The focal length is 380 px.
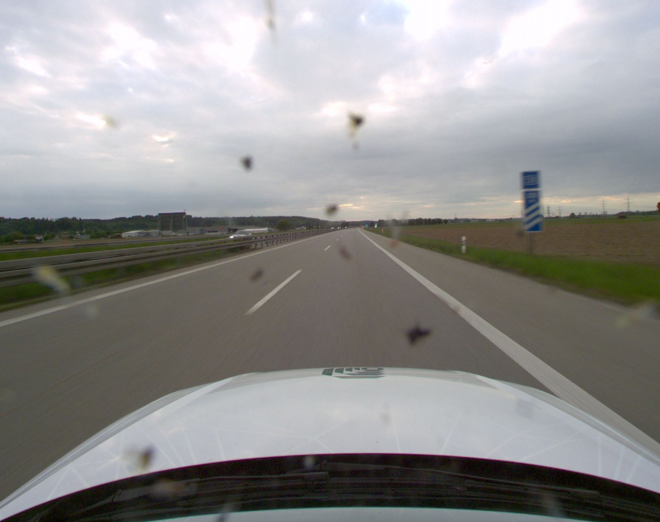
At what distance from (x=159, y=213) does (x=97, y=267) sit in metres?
47.1

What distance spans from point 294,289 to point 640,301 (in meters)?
7.08

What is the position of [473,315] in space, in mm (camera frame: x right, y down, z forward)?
(2419, 895, 6325)

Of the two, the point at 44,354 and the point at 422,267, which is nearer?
the point at 44,354

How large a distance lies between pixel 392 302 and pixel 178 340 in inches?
156

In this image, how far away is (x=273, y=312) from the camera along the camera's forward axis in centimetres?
696

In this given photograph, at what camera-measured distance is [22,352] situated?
197 inches

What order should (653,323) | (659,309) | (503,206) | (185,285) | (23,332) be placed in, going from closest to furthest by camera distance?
(653,323) → (23,332) → (659,309) → (185,285) → (503,206)

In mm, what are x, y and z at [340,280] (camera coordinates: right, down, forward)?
(333, 513, 10870)

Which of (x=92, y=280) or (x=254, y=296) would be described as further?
(x=92, y=280)

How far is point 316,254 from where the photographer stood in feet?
68.4

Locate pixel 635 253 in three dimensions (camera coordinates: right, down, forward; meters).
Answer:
(28.06, -0.70, 33.27)

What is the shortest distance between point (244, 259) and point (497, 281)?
12485 millimetres

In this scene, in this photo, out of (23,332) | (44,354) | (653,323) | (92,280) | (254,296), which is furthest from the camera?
(92,280)

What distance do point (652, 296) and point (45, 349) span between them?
9744mm

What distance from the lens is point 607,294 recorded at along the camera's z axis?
25.3ft

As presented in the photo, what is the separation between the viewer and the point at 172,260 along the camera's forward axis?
1718 cm

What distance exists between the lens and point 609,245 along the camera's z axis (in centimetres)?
4194

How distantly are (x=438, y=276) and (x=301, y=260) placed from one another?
7.80 m

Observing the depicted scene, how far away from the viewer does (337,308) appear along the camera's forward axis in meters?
7.15

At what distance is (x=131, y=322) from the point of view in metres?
6.41

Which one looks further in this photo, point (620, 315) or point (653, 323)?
point (620, 315)

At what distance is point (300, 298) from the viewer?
8263 mm
